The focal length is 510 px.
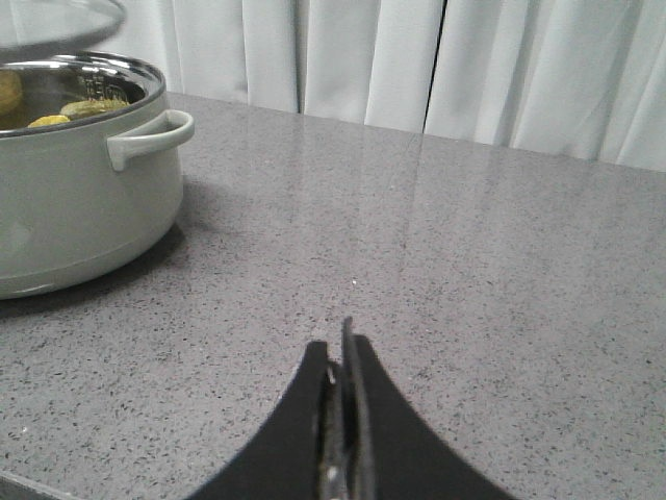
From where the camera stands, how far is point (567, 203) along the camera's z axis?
1.951 feet

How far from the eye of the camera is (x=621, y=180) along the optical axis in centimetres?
66.4

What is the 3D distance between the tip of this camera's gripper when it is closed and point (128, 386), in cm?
24.9

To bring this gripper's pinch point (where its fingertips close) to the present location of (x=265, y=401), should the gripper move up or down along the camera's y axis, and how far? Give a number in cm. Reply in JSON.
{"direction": "down", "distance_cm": 6.9}

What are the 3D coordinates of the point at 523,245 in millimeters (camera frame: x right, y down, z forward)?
(191, 7, 505)

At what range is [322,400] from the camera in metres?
0.087

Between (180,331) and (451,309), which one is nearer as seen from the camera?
(180,331)

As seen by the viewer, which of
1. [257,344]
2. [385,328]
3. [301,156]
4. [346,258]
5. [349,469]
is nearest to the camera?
[349,469]

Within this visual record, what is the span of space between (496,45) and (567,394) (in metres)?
0.499

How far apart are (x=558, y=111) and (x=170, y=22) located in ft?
1.932

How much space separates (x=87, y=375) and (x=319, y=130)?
50.9cm

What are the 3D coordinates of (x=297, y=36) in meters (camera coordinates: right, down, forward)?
(-0.048, -0.298, 0.764)

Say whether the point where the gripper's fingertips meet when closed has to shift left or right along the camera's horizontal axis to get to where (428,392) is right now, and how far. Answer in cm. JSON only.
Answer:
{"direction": "right", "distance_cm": 6.1}

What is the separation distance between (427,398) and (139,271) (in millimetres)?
251

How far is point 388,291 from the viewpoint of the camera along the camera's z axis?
0.426 m

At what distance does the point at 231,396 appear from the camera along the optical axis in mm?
320

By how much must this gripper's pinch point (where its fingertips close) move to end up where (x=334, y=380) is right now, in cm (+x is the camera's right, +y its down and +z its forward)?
(-0.2, -0.6, -2.2)

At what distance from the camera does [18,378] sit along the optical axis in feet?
1.053

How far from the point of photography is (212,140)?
2.267 ft

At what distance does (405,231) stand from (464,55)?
0.321m

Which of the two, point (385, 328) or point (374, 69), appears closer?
point (385, 328)

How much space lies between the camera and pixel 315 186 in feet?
1.927

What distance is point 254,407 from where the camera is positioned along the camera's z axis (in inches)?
12.35

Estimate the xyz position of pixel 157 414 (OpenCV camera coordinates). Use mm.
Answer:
(-102, 104, 306)

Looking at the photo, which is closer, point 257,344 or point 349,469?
point 349,469

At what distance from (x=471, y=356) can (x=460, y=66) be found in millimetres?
475

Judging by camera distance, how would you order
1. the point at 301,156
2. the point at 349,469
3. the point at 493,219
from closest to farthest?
the point at 349,469
the point at 493,219
the point at 301,156
